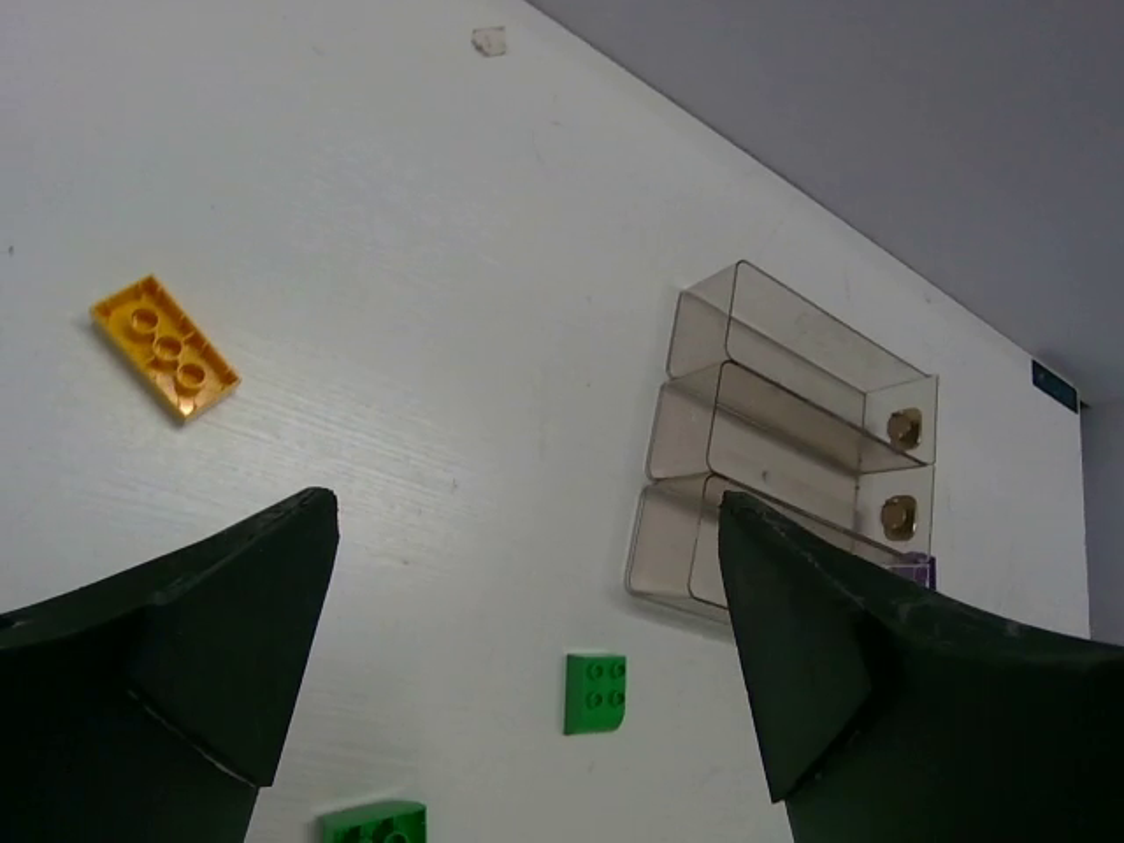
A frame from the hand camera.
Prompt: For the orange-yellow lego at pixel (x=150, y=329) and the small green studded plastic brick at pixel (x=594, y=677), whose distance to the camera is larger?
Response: small green studded plastic brick

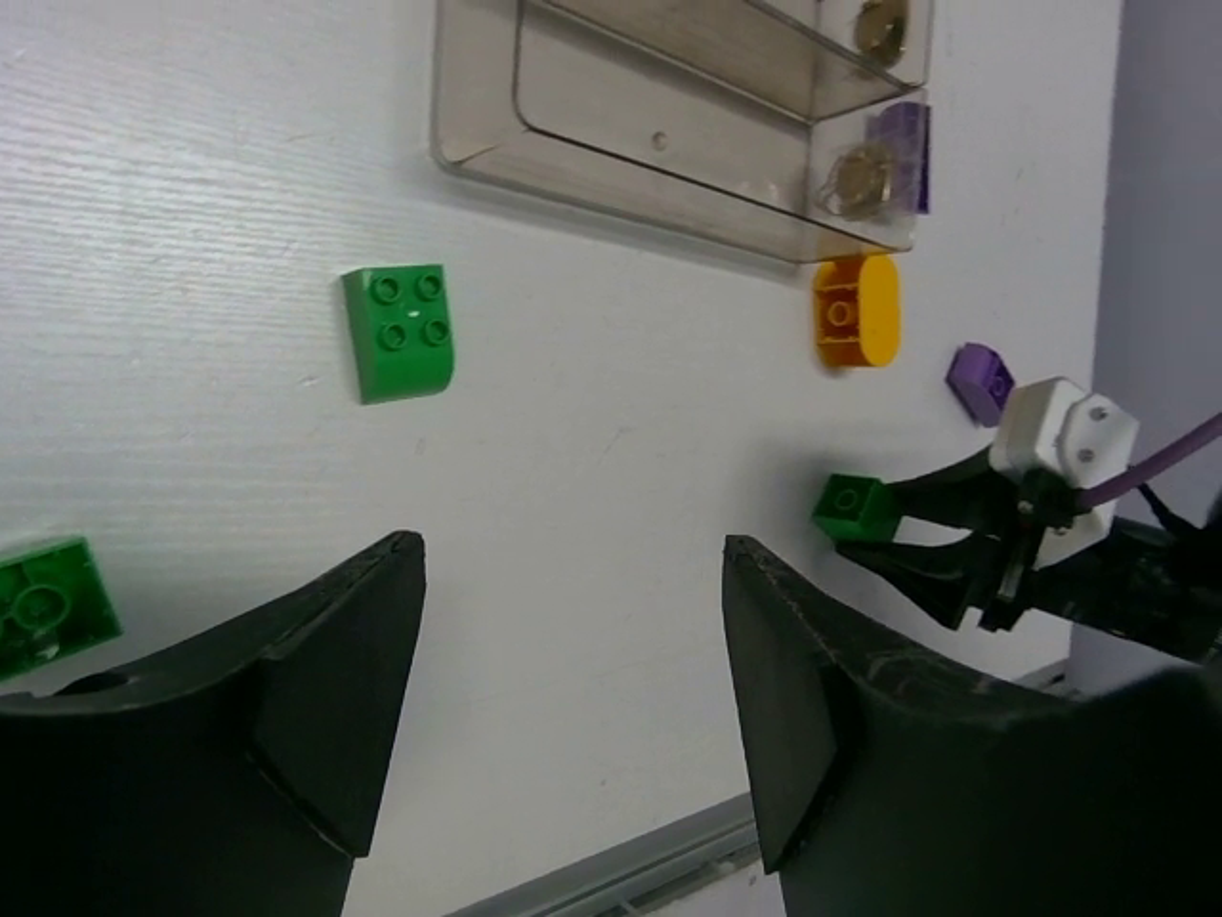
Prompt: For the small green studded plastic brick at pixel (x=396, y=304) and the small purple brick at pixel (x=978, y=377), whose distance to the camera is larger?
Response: small purple brick

